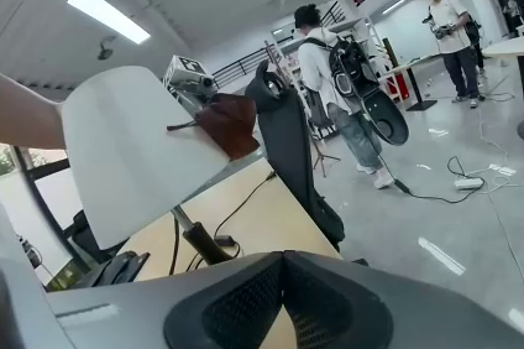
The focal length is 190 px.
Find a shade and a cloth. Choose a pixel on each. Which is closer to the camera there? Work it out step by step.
Shade: at (126, 152), depth ≈ 14.7 cm
Cloth: at (229, 123), depth ≈ 23.0 cm
Compare the depths: 14.7 < 23.0
Closer: shade
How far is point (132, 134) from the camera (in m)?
0.153
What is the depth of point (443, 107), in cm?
222.7
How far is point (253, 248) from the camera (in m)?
0.371
